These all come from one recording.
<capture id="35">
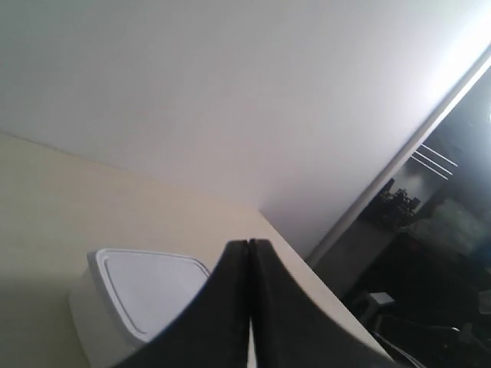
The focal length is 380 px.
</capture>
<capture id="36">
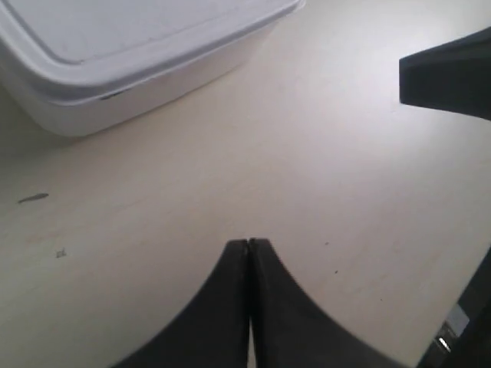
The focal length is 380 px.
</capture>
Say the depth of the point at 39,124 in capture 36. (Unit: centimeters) about 20.4 centimeters
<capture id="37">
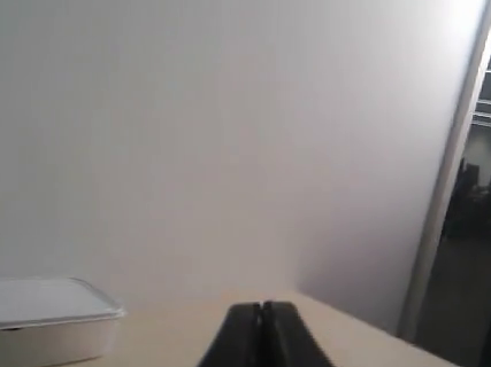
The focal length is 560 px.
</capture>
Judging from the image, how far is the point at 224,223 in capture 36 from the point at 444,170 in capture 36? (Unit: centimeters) about 20.4 centimeters
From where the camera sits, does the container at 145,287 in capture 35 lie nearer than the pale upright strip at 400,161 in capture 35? yes
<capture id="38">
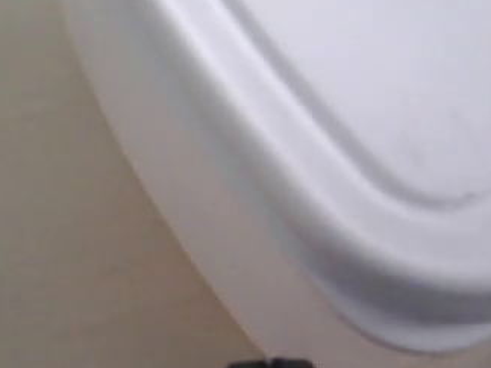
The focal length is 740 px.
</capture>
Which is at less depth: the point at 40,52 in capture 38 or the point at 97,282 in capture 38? the point at 97,282 in capture 38
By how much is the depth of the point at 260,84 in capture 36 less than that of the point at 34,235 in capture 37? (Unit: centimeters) 46.2 centimeters
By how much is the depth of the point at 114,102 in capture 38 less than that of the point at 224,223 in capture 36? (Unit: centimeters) 6.6 centimeters
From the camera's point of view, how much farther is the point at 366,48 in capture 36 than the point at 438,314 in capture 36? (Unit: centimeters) about 8.0 centimeters
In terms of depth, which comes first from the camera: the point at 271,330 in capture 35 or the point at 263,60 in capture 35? the point at 271,330 in capture 35
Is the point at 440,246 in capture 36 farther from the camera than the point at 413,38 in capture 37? no
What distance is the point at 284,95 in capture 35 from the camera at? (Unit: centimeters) about 93.8 centimeters
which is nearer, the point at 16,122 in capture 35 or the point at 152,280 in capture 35 the point at 152,280 in capture 35
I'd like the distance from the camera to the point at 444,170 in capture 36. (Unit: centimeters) about 32.0 centimeters
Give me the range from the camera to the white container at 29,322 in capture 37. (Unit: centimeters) about 62.5 centimeters
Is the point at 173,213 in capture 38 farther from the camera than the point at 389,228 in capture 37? no
